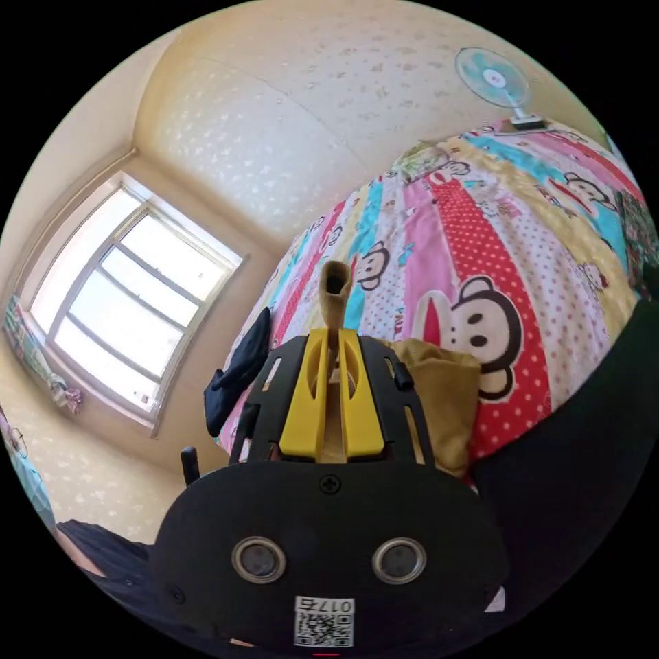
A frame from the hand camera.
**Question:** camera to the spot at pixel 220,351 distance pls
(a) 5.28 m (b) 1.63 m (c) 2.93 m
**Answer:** (b) 1.63 m

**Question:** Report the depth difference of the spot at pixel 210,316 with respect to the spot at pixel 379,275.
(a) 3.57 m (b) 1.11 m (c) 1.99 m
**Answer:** (b) 1.11 m

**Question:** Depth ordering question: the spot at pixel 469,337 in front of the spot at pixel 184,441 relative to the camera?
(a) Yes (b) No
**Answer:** (a) Yes

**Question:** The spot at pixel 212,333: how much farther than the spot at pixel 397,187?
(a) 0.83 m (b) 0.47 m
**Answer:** (a) 0.83 m

